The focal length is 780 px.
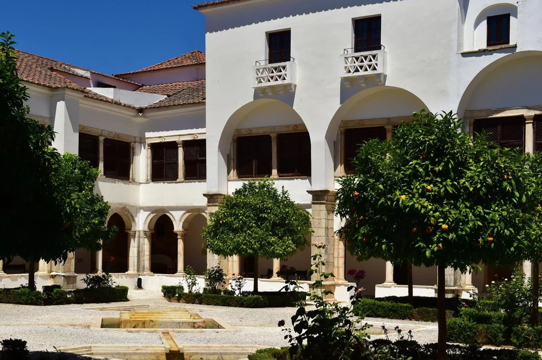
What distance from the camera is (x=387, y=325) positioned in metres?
19.7

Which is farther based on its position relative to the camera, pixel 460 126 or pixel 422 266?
pixel 422 266

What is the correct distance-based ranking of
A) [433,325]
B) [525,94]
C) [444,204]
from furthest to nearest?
[525,94] → [433,325] → [444,204]

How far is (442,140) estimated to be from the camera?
11543 mm

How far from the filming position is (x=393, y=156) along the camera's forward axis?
471 inches

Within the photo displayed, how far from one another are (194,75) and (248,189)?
42.1 ft

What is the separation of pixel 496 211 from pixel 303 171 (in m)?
17.7

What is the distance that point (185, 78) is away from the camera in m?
37.4

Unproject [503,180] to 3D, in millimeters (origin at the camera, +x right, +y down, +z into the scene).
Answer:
(3437, 1, 11486)

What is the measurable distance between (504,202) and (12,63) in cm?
750

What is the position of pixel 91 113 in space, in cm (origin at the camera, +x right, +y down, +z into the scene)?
(-705, -261, 3049)

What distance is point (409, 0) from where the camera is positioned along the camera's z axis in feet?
84.4

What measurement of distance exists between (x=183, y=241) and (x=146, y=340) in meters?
16.4

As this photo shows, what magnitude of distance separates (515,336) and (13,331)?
423 inches

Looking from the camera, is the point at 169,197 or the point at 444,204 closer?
the point at 444,204

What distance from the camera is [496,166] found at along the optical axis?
1156 cm

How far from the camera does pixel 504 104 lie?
24.9 m

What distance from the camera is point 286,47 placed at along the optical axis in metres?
28.3

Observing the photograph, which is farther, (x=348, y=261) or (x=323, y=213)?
(x=348, y=261)

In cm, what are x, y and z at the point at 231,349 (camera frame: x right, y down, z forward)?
(-75, 322, 1472)

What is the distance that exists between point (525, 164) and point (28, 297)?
15.1 m

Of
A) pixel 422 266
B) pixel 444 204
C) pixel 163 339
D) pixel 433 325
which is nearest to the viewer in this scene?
pixel 444 204

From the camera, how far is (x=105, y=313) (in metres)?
21.5
